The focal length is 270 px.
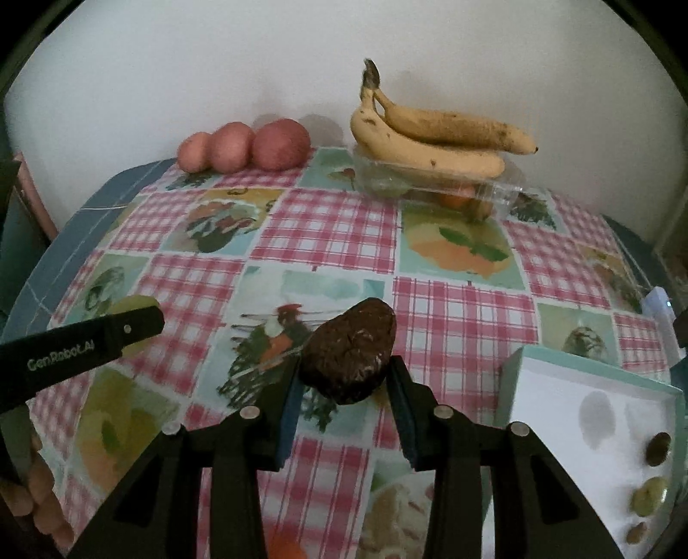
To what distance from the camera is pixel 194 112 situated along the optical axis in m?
0.342

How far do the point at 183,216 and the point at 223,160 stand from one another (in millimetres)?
104

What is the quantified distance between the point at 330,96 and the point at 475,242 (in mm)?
296

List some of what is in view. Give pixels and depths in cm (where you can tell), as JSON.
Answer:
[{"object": "dark brown avocado", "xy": [349, 351], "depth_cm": 10.6}, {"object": "clear plastic container", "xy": [503, 189]}]

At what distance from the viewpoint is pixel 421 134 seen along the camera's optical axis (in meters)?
0.230

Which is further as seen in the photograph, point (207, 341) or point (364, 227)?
point (364, 227)

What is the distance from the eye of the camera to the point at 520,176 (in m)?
0.211

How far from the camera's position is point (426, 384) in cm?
15.8

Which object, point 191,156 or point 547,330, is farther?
point 191,156

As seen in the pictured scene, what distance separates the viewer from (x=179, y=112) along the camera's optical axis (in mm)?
340

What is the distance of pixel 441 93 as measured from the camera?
268mm

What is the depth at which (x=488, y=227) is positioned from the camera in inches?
9.60

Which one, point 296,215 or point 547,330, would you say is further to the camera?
point 296,215

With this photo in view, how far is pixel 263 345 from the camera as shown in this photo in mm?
177

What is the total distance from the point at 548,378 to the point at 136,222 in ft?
1.612

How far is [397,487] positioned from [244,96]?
1.697 feet

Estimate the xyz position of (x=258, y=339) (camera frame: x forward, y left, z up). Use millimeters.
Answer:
(180, 60, -31)

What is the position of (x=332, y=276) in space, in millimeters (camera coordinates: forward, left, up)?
(206, 8, 15)
